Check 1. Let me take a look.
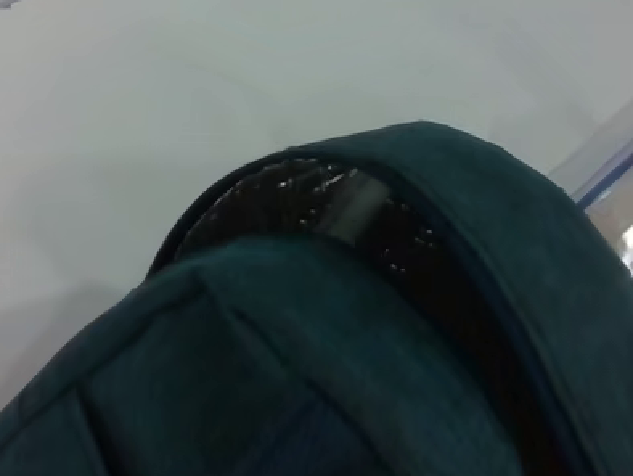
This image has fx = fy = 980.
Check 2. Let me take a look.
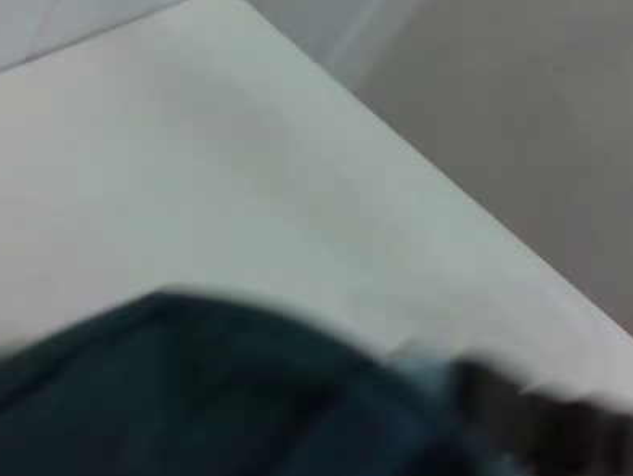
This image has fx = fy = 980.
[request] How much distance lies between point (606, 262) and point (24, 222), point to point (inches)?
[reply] 59.9 inches.
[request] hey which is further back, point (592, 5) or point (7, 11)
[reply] Point (592, 5).
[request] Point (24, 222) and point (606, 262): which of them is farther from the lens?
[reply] Point (606, 262).
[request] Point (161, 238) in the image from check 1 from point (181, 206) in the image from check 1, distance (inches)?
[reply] 0.8 inches.
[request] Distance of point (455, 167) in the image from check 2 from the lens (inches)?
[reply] 75.2 inches.
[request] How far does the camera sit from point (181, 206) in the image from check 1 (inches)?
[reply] 17.0 inches.
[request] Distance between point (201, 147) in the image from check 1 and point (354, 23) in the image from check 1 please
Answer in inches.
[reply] 5.2 inches.
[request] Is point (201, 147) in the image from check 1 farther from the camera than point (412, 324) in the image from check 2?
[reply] No.
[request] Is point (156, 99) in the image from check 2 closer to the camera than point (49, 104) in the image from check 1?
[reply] No.
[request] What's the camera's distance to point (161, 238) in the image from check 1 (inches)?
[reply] 16.5 inches.
